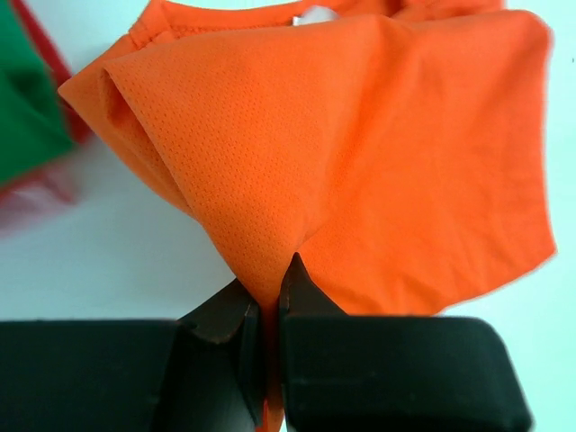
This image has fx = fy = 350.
Question: Along the viewing direction, how far away is the spot at pixel column 360, row 161? (in centimeters)
Answer: 18.6

Question: How far is the orange cloth at pixel column 360, row 152 from where the picture was taken? (in centimeters)
Answer: 18.3

Question: Camera distance of the spot at pixel column 273, row 175? (in centimeters)
Answer: 10.1

Question: Please report the distance between the lens and the spot at pixel column 356, row 152. (in centimeters)
Answer: 18.2

Question: whats closer to the camera the spot at pixel column 107, row 299 or the spot at pixel column 261, row 76
Answer: spot at pixel column 261, row 76

